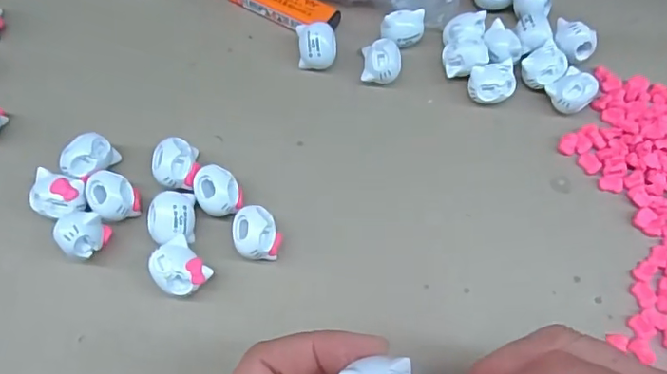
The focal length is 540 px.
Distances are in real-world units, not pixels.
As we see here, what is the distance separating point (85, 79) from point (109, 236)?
108mm

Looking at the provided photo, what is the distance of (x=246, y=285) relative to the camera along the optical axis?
0.874 feet

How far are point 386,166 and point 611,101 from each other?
5.40 inches

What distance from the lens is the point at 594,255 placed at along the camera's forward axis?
0.898 feet

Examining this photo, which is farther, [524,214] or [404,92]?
[404,92]

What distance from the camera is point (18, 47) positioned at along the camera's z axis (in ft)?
1.059

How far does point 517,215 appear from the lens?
28.5cm

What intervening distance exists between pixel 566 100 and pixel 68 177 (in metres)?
0.263

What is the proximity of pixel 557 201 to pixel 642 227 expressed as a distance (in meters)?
0.043

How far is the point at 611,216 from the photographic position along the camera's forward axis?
0.282 metres

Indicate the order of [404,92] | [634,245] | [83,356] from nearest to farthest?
[83,356] → [634,245] → [404,92]

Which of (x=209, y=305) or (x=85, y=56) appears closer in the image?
(x=209, y=305)

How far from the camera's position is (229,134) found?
0.299m

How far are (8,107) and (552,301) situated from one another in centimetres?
30.4

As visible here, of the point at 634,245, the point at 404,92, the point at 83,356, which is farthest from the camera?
the point at 404,92

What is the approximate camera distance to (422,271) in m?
0.270

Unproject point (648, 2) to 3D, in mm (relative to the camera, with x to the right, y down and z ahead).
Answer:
(208, -122, 357)

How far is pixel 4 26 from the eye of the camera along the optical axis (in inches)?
12.79

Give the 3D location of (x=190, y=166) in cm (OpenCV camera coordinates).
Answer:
(-7.2, -1.0, 27.3)

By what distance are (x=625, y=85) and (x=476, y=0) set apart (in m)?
0.104

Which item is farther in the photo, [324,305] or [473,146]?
[473,146]

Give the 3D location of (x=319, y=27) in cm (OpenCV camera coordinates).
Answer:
(-0.8, -9.1, 30.6)

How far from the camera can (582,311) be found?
261 mm
